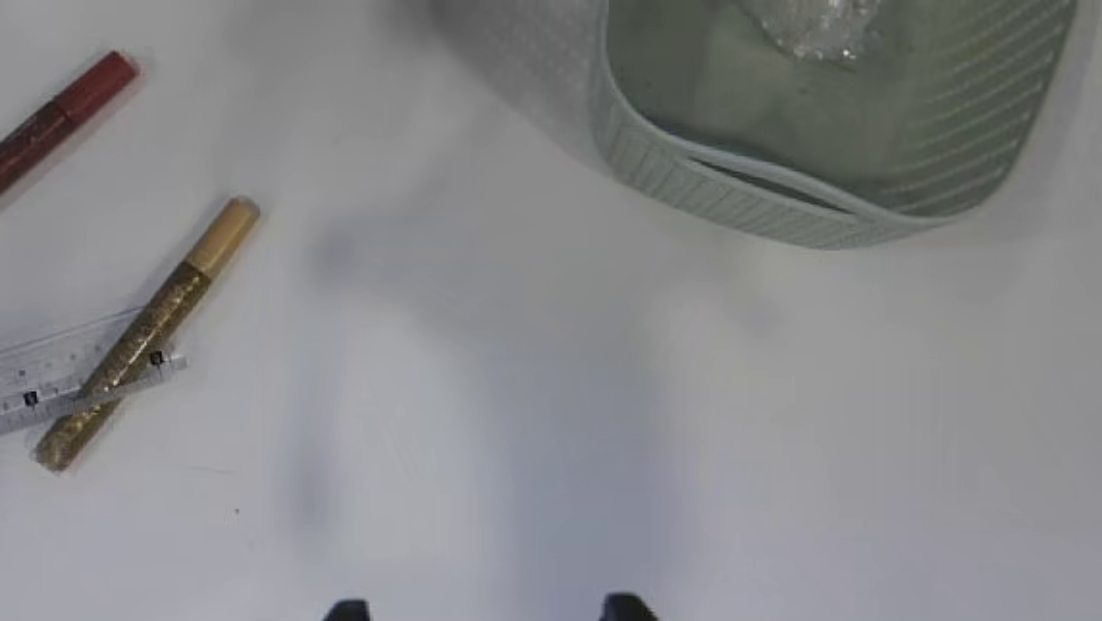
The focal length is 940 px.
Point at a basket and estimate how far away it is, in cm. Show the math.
Pixel: (792, 182)
Endpoints: (594, 124), (1033, 124)
Apparent size = 1033 - 594 = 439 px
Physical size ≈ 14.8 cm
Distance = focal length * physical size / apparent size = 940 * 14.8 / 439 = 31.7 cm
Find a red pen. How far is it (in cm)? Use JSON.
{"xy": [6, 166], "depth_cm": 38.2}
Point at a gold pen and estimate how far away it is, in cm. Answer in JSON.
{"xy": [149, 328], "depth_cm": 37.7}
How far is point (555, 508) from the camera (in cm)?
39.0
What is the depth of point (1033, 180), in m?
0.410
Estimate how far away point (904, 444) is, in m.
0.398
